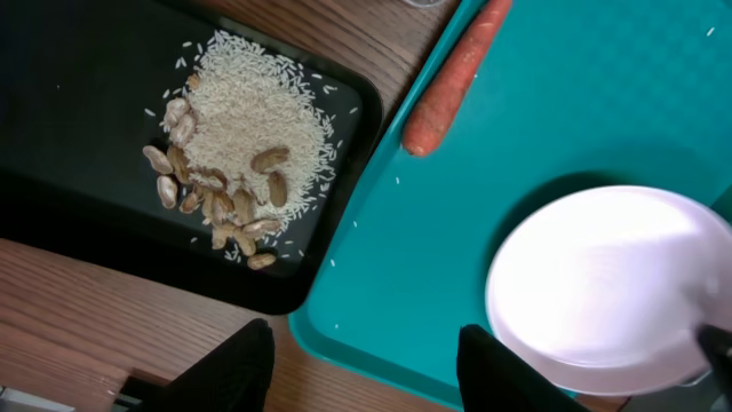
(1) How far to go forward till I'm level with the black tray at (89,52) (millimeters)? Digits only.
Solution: 192
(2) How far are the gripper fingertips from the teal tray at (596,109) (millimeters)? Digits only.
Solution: 281
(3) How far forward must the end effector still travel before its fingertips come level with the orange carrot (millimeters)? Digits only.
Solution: 187
